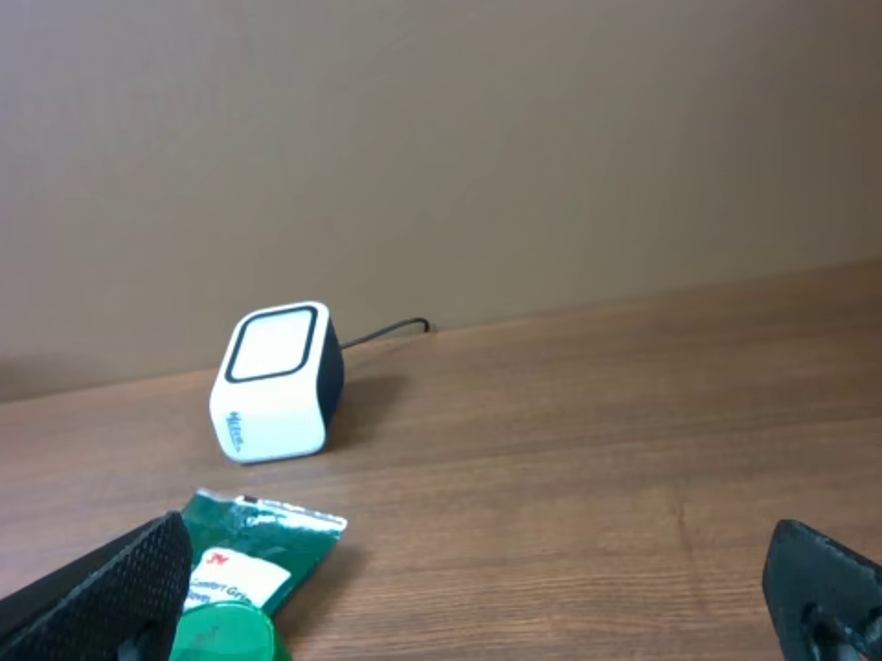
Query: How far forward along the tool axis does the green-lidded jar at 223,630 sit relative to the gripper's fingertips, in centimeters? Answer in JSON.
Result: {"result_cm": 8.6}
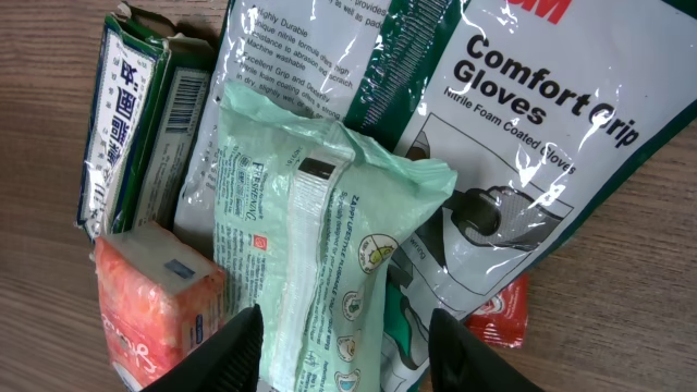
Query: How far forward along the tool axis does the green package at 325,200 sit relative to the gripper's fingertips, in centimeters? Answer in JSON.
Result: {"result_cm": 1.8}
